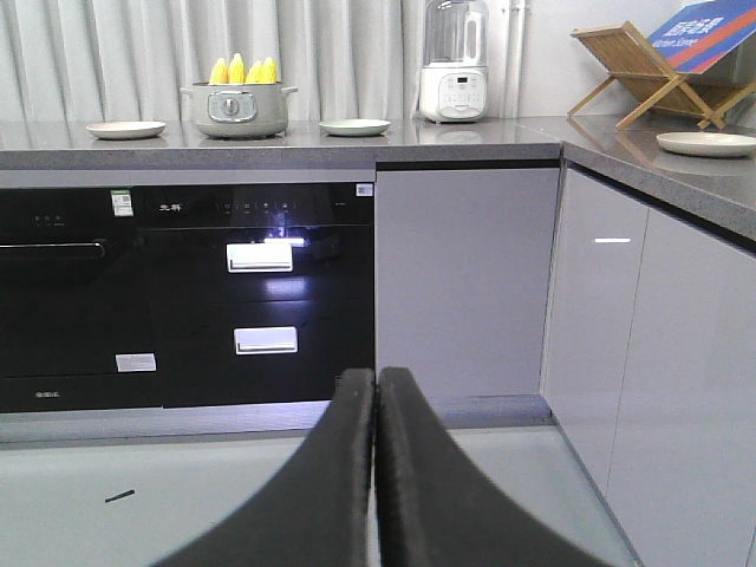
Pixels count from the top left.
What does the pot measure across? 0.13 m
